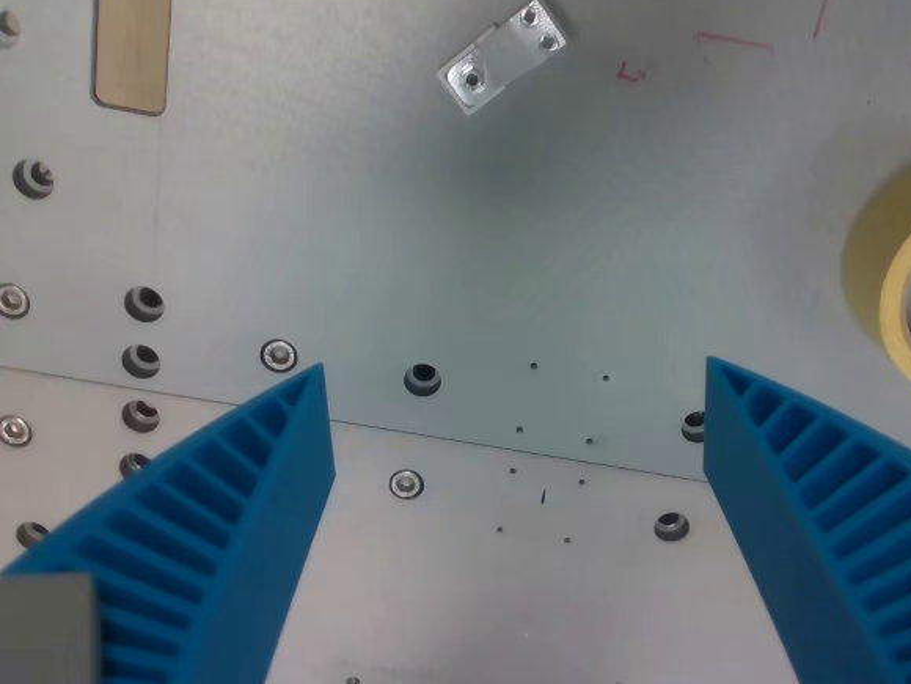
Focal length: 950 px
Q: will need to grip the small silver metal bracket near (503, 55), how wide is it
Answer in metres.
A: 0.022 metres
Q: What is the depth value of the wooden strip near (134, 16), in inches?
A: 15.8 inches
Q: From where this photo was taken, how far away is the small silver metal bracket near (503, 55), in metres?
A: 0.386 metres
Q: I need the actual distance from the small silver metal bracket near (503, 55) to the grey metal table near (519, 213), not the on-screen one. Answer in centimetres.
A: 7.6 centimetres
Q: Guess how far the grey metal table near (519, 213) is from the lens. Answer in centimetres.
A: 43.6 centimetres
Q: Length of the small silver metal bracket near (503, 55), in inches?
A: 2.1 inches
